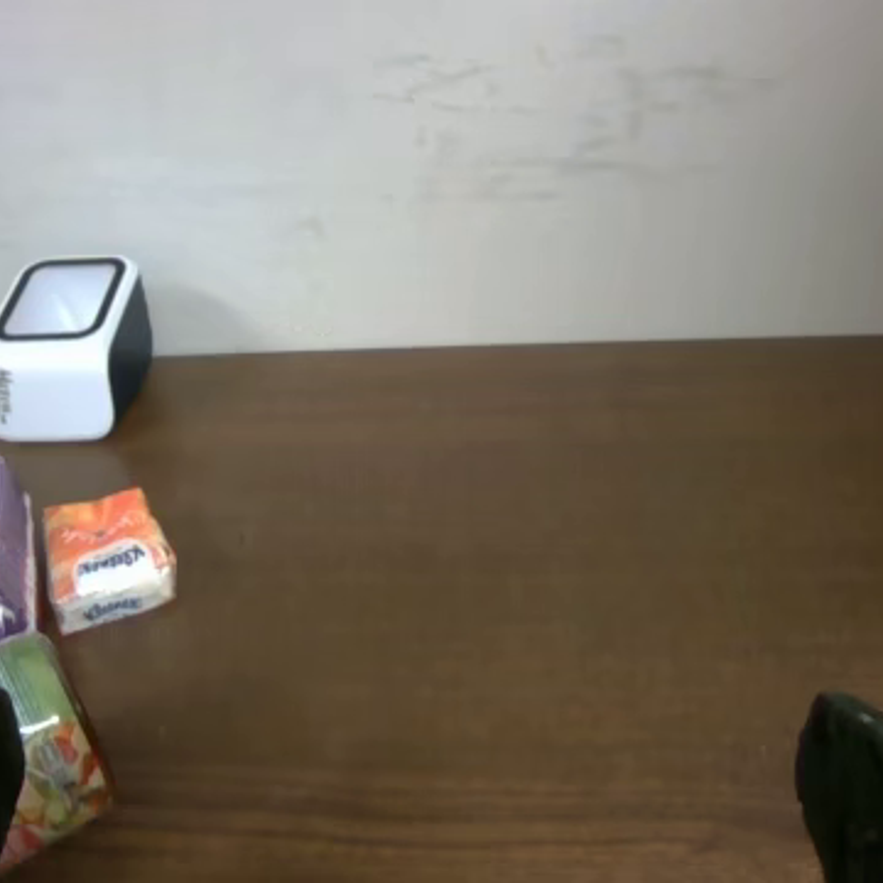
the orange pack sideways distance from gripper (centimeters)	left 13.9
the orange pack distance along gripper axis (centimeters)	24.1
